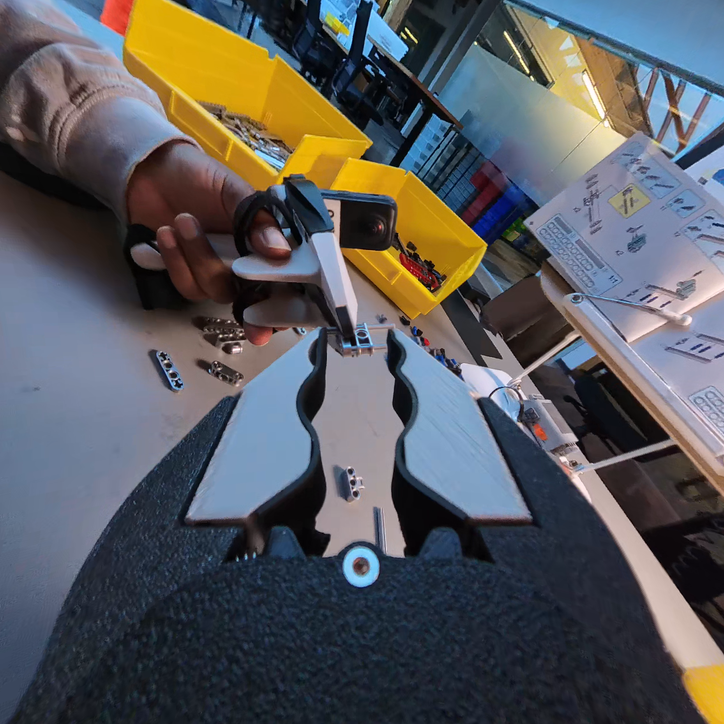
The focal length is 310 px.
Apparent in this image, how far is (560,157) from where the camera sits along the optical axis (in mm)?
3806

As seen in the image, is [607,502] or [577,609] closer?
[577,609]

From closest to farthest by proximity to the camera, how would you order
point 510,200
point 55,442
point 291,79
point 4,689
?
point 4,689 < point 55,442 < point 291,79 < point 510,200

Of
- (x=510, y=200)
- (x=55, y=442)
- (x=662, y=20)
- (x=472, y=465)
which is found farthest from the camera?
(x=510, y=200)

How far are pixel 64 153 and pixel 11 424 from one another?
0.179 metres

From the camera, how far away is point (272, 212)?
0.190 metres

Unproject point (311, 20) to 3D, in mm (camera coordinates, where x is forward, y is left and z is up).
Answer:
(3314, 525, 3553)

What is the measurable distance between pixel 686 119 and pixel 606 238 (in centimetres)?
524.7

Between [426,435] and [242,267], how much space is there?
0.142 meters

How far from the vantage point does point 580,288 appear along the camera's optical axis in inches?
13.72

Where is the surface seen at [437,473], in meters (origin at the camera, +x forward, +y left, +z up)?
(0.072, -0.017, -0.026)

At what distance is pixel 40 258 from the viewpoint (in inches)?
7.88

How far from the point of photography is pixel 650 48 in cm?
317.5

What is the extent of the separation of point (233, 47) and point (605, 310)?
59.7cm

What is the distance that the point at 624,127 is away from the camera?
3787mm

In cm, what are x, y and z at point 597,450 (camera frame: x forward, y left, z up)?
(252.6, -190.0, -71.7)

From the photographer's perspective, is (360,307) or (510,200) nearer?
(360,307)

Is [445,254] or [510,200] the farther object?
[510,200]

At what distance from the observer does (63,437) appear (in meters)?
0.152

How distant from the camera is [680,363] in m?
0.303

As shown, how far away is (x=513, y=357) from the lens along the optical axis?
2.070ft

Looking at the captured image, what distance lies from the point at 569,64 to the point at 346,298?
5.881 m

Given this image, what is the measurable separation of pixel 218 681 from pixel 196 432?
5.4 cm
